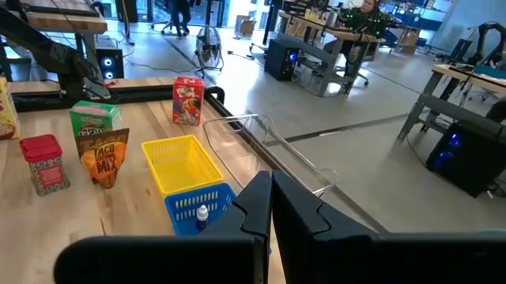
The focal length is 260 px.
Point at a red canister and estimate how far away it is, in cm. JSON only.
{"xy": [41, 149], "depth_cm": 41.0}
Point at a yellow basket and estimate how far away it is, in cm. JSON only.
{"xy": [185, 170], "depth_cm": 54.7}
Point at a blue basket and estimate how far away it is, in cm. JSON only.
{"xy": [215, 196], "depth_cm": 45.7}
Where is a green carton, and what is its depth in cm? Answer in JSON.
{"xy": [96, 117], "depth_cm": 45.9}
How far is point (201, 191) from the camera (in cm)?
43.6
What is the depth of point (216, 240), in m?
0.04
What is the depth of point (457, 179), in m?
2.23
